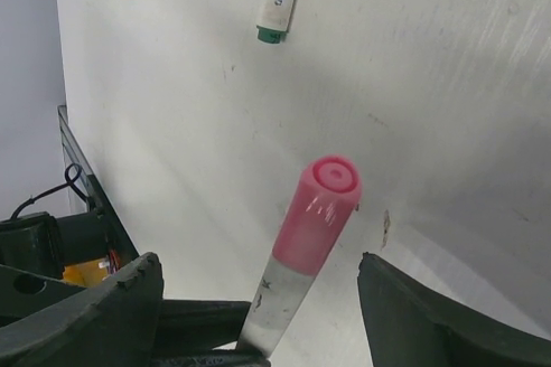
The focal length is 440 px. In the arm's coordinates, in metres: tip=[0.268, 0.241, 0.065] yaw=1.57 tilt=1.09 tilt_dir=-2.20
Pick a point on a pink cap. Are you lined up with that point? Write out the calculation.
Pink cap: at (328, 190)
Spot straight below the gripper: (364, 232)
Offset right in the picture ≈ 0.051 m (as if seen from straight overhead; perspective puts the point's pixel left of the landing spot)
Offset up in the picture ≈ 0.040 m
Picture right, in the arm's axes = (cos(yaw), sin(yaw)) = (cos(1.57), sin(1.57)) = (0.001, 1.000)
Picture up, in the arm's axes = (-sin(yaw), cos(yaw)) = (-1.000, 0.001)
Move = offset right × picture right + offset up × picture up = 0.051 × (0.001, 1.000) + 0.040 × (-1.000, 0.001) = (-0.040, 0.051) m
Goal = tip + move = (0.268, 0.241) + (-0.040, 0.051) = (0.228, 0.292) m
Length of the move = √((-0.040)² + 0.051²) = 0.065 m
Lined up (within 0.02 m)? 0.065 ≥ 0.02, so no
